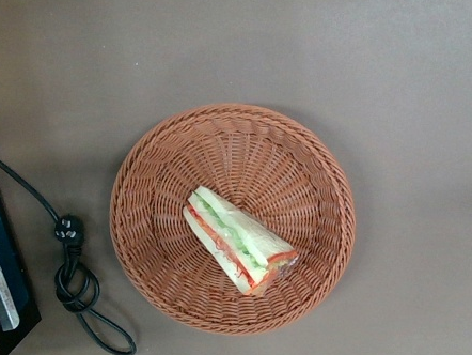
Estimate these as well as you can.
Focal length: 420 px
Between the sandwich and the round brown wicker basket at [248, 153], the tinier object in reality is the sandwich.
The round brown wicker basket at [248, 153] is the target; the vertical direction the sandwich needs to travel in the image is up.
